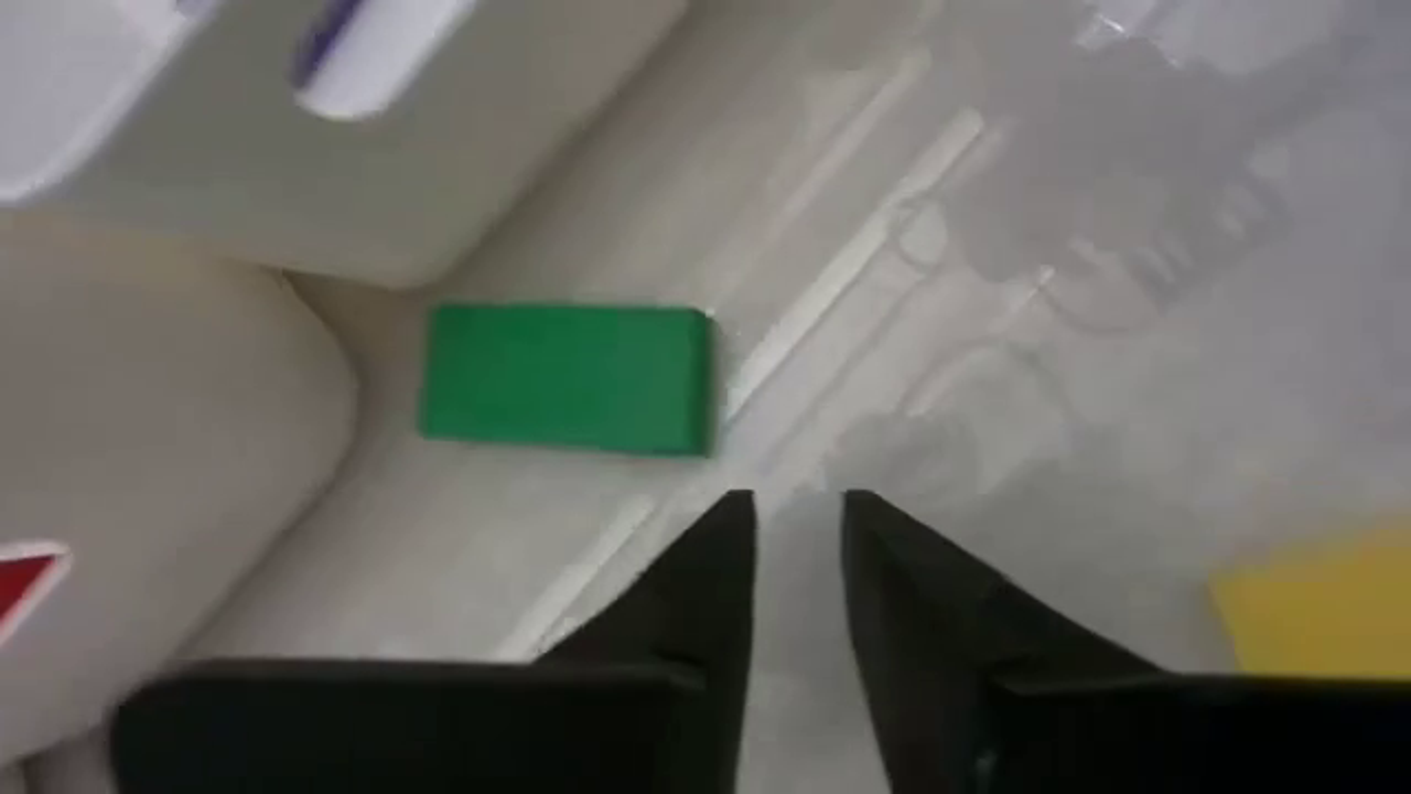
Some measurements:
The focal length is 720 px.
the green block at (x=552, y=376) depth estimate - 14.3 centimeters.
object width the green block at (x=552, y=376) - 2.8 centimeters.
